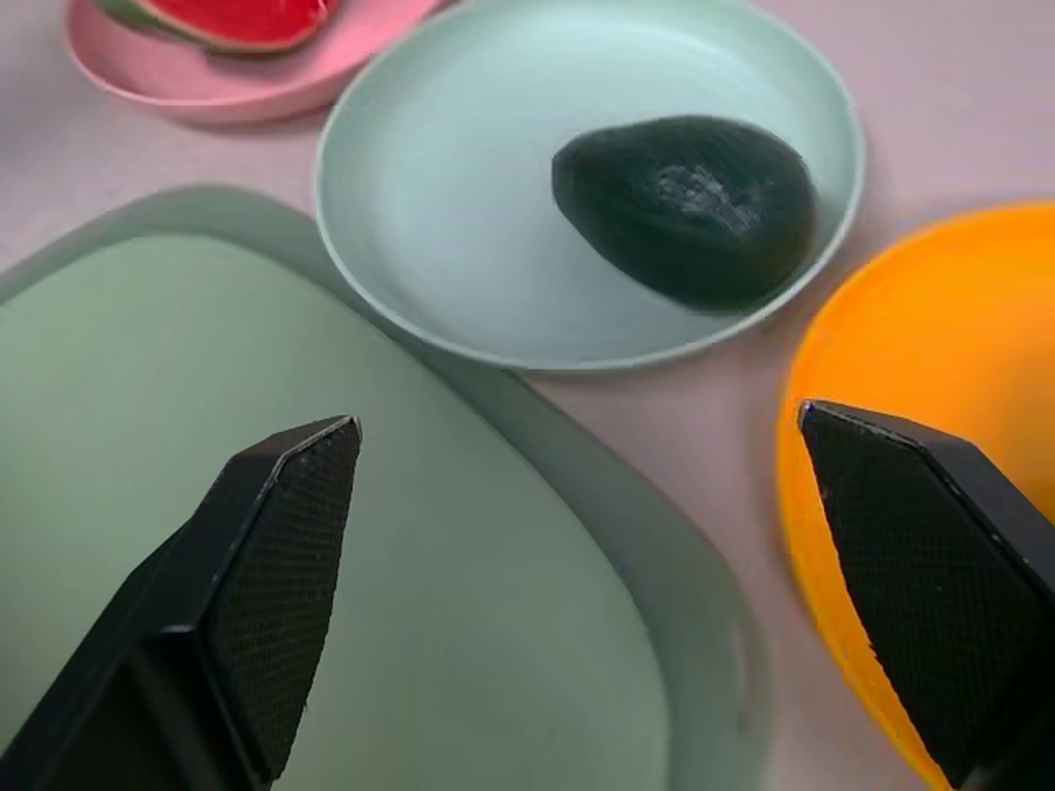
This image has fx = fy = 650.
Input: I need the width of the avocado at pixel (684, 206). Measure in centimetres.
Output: Approximately 8.0 centimetres.
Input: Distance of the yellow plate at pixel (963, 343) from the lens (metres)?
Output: Approximately 0.202 metres.
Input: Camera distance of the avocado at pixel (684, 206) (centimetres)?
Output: Approximately 19.4 centimetres.
